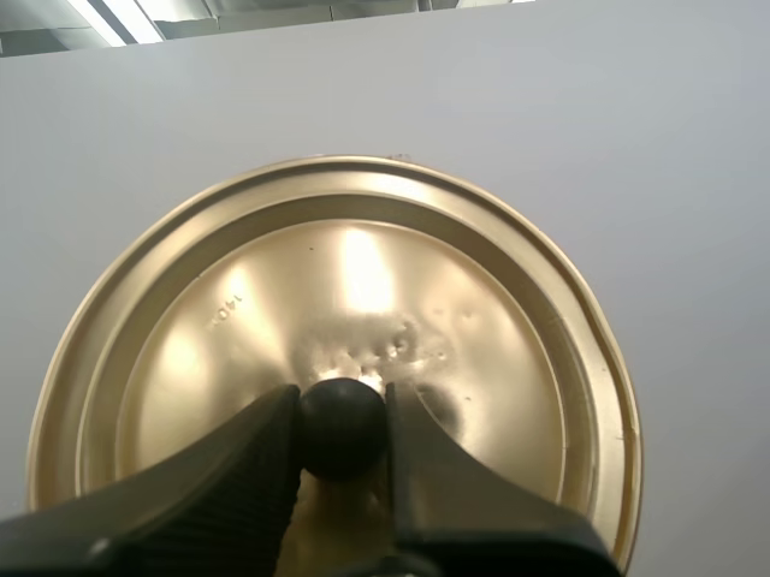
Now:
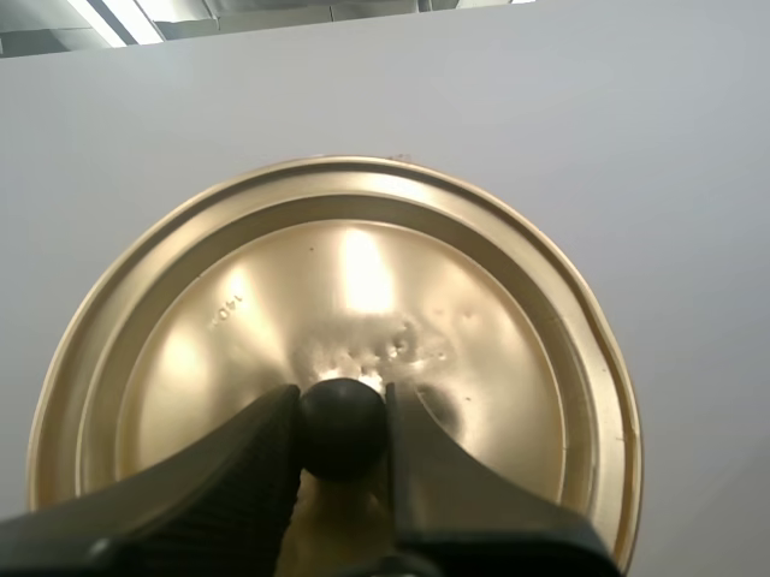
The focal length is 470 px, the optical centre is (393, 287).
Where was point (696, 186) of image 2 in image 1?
[697, 186]
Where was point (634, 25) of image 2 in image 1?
[635, 24]
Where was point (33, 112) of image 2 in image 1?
[31, 111]
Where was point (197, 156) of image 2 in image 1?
[197, 156]
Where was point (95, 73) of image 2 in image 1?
[94, 73]
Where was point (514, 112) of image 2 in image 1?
[514, 111]
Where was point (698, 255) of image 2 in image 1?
[699, 254]
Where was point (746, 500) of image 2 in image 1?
[747, 500]
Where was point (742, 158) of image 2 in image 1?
[744, 157]
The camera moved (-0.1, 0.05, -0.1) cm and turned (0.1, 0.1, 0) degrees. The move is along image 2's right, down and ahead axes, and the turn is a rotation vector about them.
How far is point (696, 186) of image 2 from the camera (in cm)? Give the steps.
Same point in image 1: (697, 186)
Lens distortion: small
Without the rotation = (697, 186) rotated by (-0.1, -0.1, 0) degrees = (696, 187)
Disparity in y = 187 - 186 = 1 px, too small to triangulate
Depth by eye ≈ 39.8 cm
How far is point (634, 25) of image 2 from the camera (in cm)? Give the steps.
Same point in image 1: (635, 24)
Lens distortion: small
Without the rotation = (635, 24) rotated by (-0.1, -0.1, 0) degrees = (634, 25)
Disparity in x = 634 - 634 = 0 px, too small to triangulate
Depth by eye ≈ 38.4 cm
